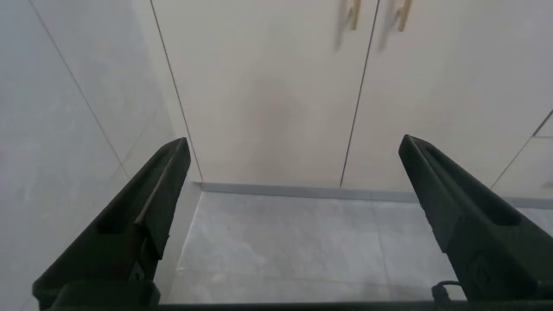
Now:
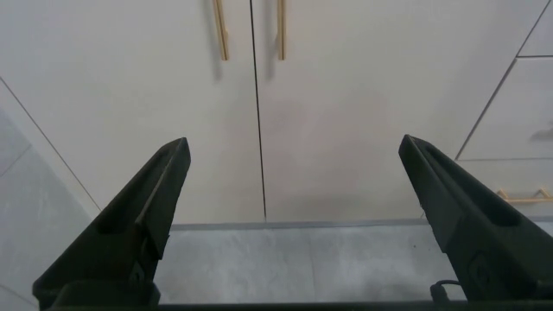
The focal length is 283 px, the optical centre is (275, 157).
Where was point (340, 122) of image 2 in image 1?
[431, 95]
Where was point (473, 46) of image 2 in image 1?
out of view
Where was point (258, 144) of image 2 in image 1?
[357, 112]
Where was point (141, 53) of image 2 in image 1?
[287, 28]
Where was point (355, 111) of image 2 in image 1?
[446, 86]
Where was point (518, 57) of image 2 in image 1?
out of view
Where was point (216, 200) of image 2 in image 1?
[305, 164]
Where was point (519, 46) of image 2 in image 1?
out of view
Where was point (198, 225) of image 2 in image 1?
[273, 192]
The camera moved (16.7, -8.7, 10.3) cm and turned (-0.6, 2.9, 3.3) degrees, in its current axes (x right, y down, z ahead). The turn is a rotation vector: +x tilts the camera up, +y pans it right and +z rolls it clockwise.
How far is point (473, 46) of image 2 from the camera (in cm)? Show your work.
Match in image 1: out of view, so can't triangulate
Depth by eye ≈ 38.9 cm
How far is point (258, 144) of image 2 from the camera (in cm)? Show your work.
Match in image 1: (357, 112)
Lens distortion: small
Without the rotation = (357, 112) rotated by (0.6, -2.9, -3.3) degrees = (339, 105)
Disparity in x = 339 − 258 = 81 px
Pixels from centre = 339 − 275 = 64 px
Depth = (focal length × move right − pixels from centre × move ahead) / disparity = (283 × 16.7 − 64 × 10.3) / 81 = (4726.1 − 659.2) / 81 = 4066.9 / 81 = 50.2 cm
